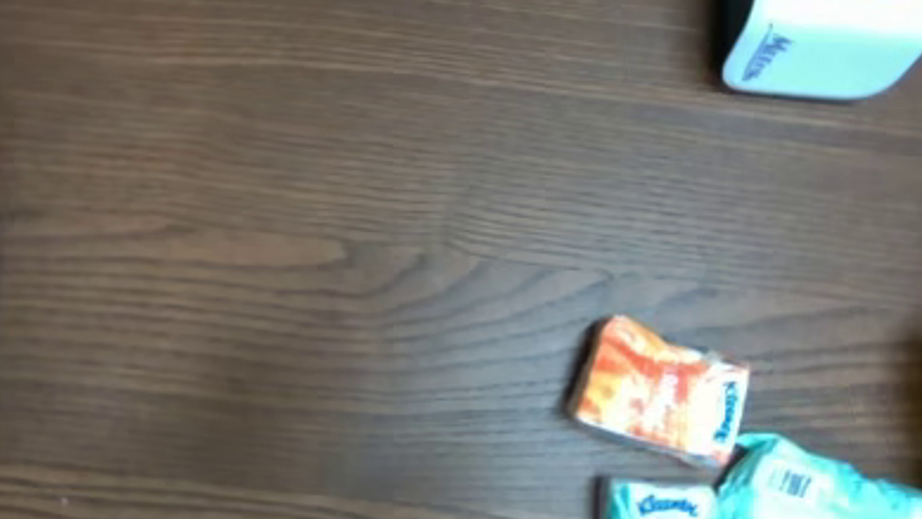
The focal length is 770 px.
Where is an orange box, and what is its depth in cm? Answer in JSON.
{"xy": [662, 392], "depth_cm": 35.2}
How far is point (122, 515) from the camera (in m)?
0.36
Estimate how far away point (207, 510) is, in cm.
36.3
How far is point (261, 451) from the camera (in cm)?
36.7
